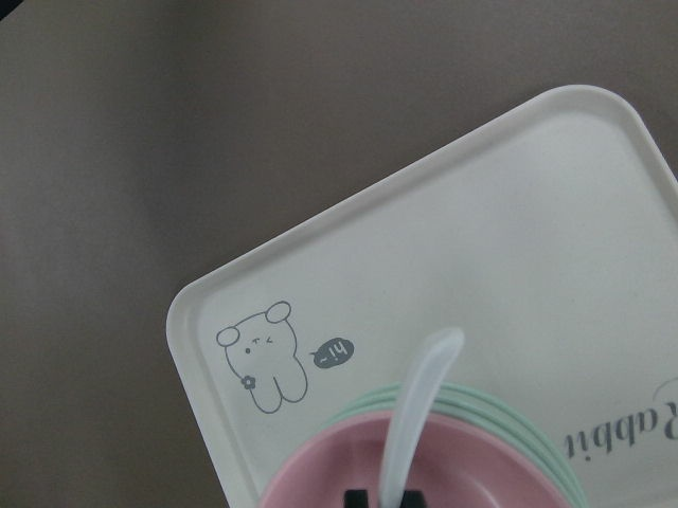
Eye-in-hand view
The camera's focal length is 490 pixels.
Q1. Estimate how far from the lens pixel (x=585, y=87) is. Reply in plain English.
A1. Pixel (x=585, y=87) sits 0.251 meters from the camera.

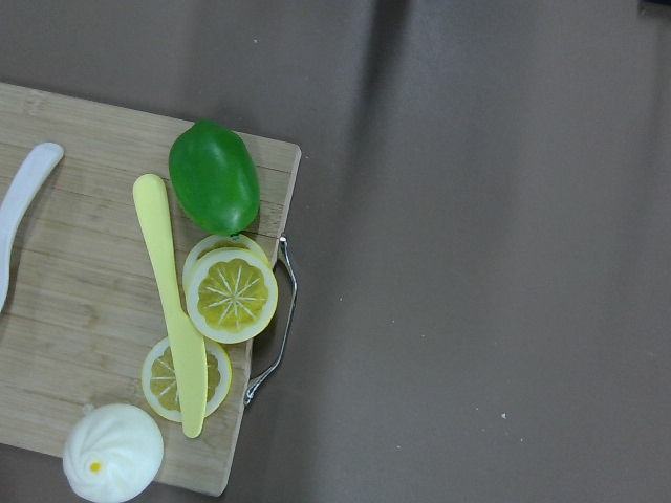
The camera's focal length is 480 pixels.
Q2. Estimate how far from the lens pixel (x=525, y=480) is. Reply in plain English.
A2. Pixel (x=525, y=480) sits 0.328 meters from the camera.

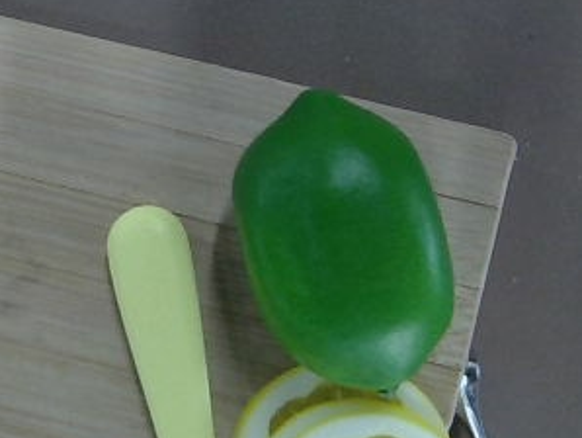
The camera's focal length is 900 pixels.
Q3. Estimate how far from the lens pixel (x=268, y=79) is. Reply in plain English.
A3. Pixel (x=268, y=79) sits 0.248 meters from the camera.

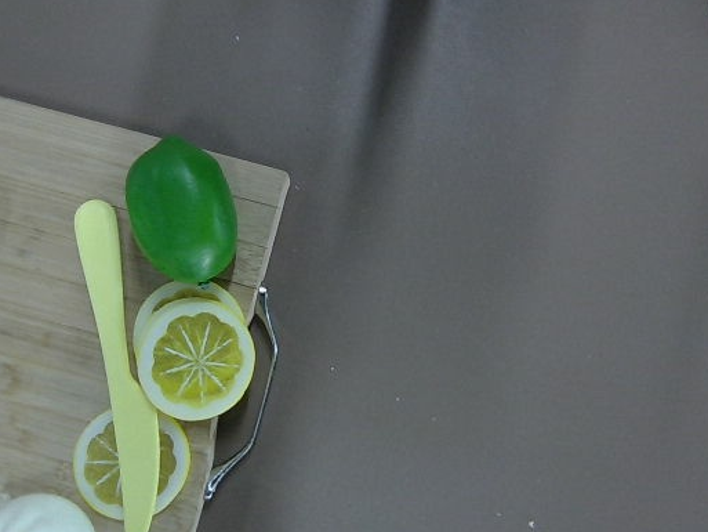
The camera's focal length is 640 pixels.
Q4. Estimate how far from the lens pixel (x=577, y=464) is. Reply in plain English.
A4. Pixel (x=577, y=464) sits 0.352 meters from the camera.

